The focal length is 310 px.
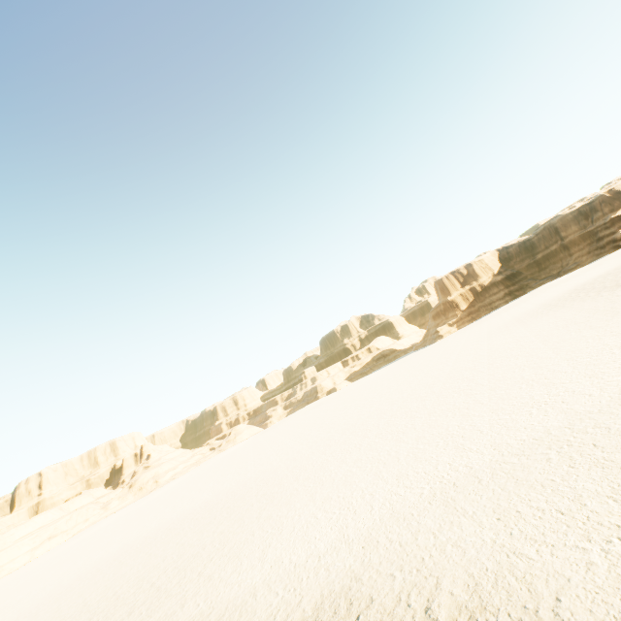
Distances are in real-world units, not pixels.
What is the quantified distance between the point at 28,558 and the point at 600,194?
471 ft

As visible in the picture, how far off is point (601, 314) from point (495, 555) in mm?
21582

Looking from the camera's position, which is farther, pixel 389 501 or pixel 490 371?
pixel 490 371

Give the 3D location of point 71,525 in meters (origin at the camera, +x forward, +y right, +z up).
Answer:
(72.38, -55.75, -50.10)

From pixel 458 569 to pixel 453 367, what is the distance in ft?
87.0

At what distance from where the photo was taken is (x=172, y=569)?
15023 mm

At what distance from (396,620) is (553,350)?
17.7 meters

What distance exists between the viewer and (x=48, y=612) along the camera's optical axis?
1894cm

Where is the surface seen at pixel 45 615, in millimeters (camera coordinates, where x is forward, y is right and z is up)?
(18641, -15932, -18320)

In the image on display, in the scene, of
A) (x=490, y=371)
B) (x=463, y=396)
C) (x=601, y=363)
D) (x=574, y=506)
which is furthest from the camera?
(x=490, y=371)

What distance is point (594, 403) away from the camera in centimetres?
976

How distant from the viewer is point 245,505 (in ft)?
65.1

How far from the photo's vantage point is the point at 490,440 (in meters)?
11.0

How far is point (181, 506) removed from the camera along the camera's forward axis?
3325 cm

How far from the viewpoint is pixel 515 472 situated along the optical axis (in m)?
8.35

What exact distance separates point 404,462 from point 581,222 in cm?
8711

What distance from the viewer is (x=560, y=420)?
385 inches

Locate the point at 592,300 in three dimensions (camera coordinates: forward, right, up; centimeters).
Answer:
(2705, 2455, 89)

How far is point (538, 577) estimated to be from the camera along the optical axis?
203 inches

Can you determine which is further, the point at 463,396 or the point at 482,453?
the point at 463,396

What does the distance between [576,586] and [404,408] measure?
19501 millimetres

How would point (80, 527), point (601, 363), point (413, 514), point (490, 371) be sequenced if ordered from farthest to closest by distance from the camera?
point (80, 527) → point (490, 371) → point (601, 363) → point (413, 514)
